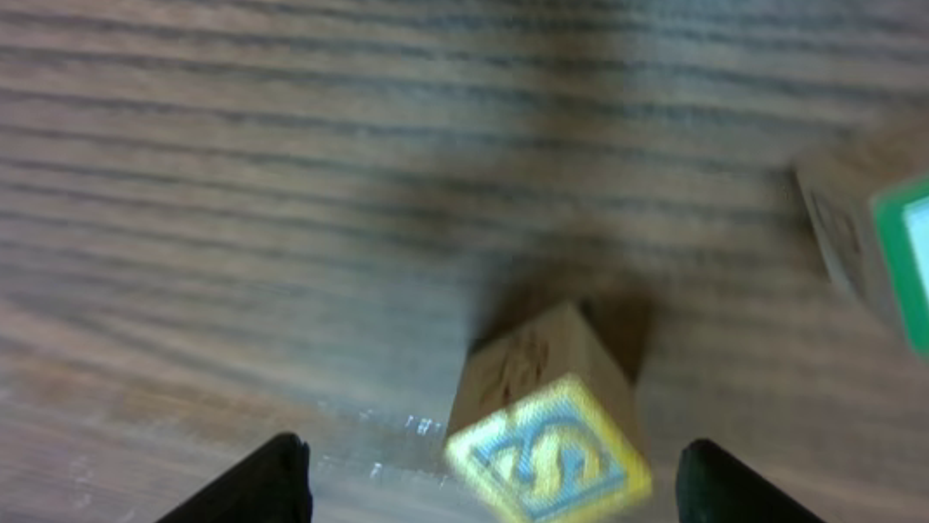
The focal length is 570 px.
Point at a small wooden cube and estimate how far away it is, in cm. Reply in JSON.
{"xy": [540, 452], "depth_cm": 10.4}
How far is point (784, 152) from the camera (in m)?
0.11
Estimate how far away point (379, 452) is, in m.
0.14
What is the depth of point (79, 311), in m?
0.14
